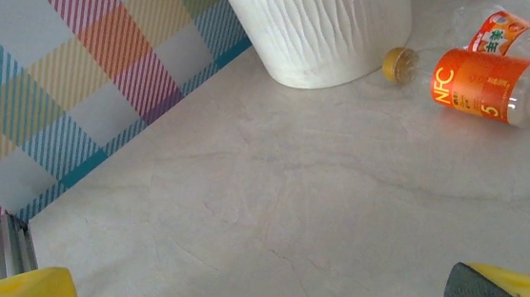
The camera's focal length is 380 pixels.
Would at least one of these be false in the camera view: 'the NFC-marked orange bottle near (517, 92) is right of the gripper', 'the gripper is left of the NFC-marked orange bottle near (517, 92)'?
no
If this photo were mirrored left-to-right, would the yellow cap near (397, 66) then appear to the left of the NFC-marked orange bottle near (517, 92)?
no
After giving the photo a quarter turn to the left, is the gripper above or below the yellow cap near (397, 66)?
below
